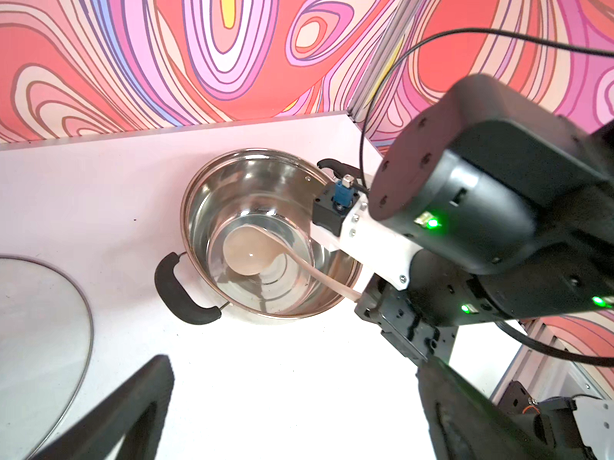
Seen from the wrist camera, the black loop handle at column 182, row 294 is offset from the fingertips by 11.8 cm to the left.
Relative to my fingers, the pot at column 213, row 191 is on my left.
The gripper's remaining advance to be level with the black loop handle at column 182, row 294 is 14.5 cm.
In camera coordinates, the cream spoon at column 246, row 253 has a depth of 38.6 cm.
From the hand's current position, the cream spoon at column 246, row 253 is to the left.
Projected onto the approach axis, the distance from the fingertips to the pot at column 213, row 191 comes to 30.4 cm.
